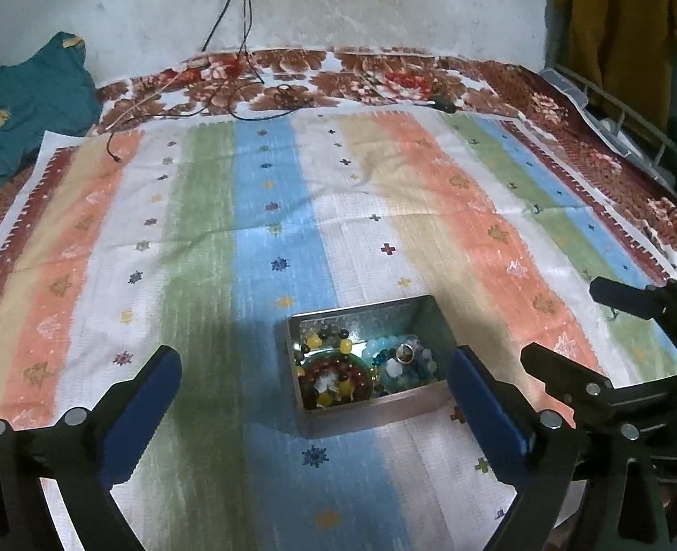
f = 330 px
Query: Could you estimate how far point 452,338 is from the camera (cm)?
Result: ~27.8 cm
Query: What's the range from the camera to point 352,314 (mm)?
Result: ~298 mm
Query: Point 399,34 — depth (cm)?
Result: ~87.4 cm
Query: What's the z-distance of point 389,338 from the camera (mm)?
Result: ~335 mm
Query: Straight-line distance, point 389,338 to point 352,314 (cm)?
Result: ~6.3 cm
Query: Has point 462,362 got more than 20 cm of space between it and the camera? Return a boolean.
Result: False
